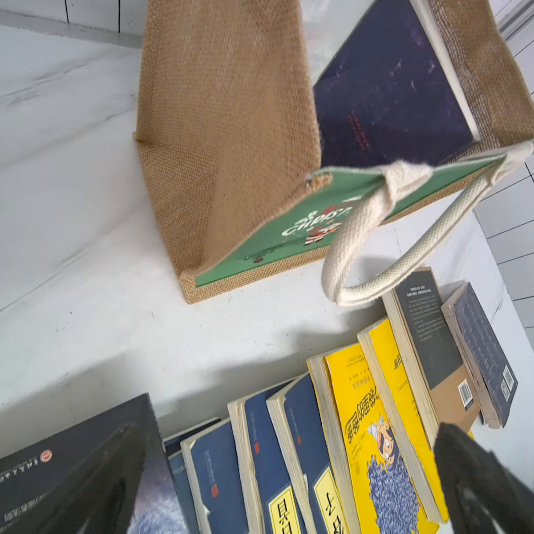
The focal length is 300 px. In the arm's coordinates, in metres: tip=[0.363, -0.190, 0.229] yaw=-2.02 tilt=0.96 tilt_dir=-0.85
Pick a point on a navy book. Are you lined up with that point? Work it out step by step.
Navy book: pixel (210, 447)
Where the gripper would land, going straight down: (167, 412)
Gap right in the picture ≈ 0.029 m
Gap up in the picture ≈ -0.023 m
Picture right, in the arm's axes = (cos(yaw), sin(yaw)) = (cos(-2.02), sin(-2.02)) = (-0.434, -0.901)
Picture up, in the arm's axes = (-sin(yaw), cos(yaw)) = (0.901, -0.434)
Move = gap right * picture right + gap up * picture up = 0.029 * (-0.434, -0.901) + (-0.023) * (0.901, -0.434) = (-0.033, -0.016) m
New position = tip + move = (0.363, -0.190) + (-0.033, -0.016) = (0.330, -0.206) m
Length of the move = sqrt((-0.033)^2 + (-0.016)^2) = 0.037 m
Lined up (within 0.02 m)? 0.037 >= 0.02, so no
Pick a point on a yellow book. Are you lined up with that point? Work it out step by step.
Yellow book: pixel (390, 512)
Where the gripper would land, going straight down: (167, 412)
Gap right in the picture ≈ 0.221 m
Gap up in the picture ≈ -0.090 m
Picture right, in the arm's axes = (cos(yaw), sin(yaw)) = (cos(-2.02), sin(-2.02)) = (-0.434, -0.901)
Picture up, in the arm's axes = (-sin(yaw), cos(yaw)) = (0.901, -0.434)
Move = gap right * picture right + gap up * picture up = 0.221 * (-0.434, -0.901) + (-0.090) * (0.901, -0.434) = (-0.177, -0.160) m
New position = tip + move = (0.363, -0.190) + (-0.177, -0.160) = (0.186, -0.350) m
Length of the move = sqrt((-0.177)^2 + (-0.160)^2) = 0.239 m
Lined up (within 0.02 m)? 0.239 >= 0.02, so no
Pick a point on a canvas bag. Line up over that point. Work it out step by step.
Canvas bag: pixel (228, 127)
Where the gripper would land, going straight down: (167, 412)
Gap right in the picture ≈ -0.014 m (measured in the arm's xy plane; from this camera angle, the point appears right of the landing spot)
Gap up in the picture ≈ 0.149 m
Picture right, in the arm's axes = (cos(yaw), sin(yaw)) = (cos(-2.02), sin(-2.02)) = (-0.434, -0.901)
Picture up, in the arm's axes = (-sin(yaw), cos(yaw)) = (0.901, -0.434)
Move = gap right * picture right + gap up * picture up = -0.014 * (-0.434, -0.901) + 0.149 * (0.901, -0.434) = (0.140, -0.052) m
New position = tip + move = (0.363, -0.190) + (0.140, -0.052) = (0.503, -0.242) m
Length of the move = sqrt(0.140^2 + (-0.052)^2) = 0.149 m
Lined up to begin with (within 0.02 m)? 0.149 >= 0.02, so no
